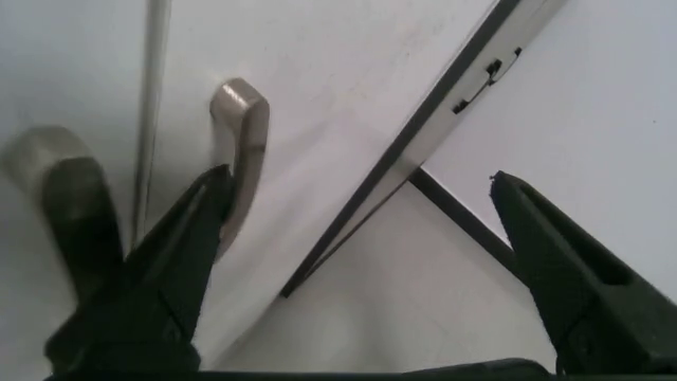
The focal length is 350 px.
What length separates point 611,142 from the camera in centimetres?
72.9

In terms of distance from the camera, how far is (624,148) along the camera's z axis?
0.72 m
